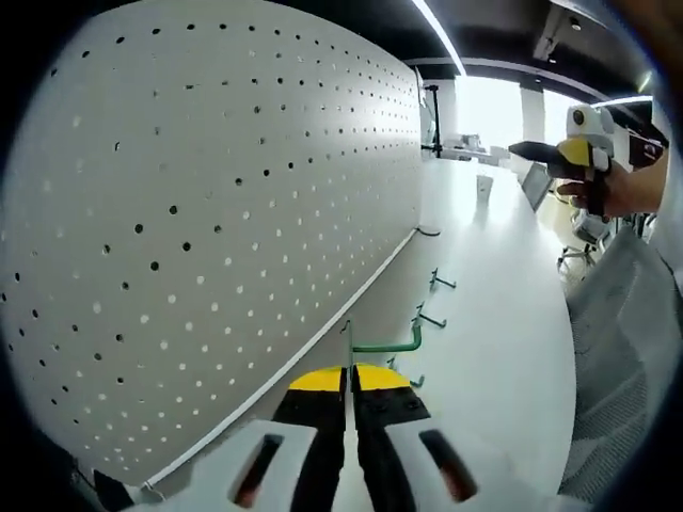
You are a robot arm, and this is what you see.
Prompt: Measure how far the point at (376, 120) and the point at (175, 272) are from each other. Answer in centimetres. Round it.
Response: ~29 centimetres.

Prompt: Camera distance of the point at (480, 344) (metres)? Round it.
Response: ~0.23 metres.

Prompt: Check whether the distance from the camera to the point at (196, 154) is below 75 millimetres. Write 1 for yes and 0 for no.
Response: 0

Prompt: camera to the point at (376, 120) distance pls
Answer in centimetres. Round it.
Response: ~26 centimetres.

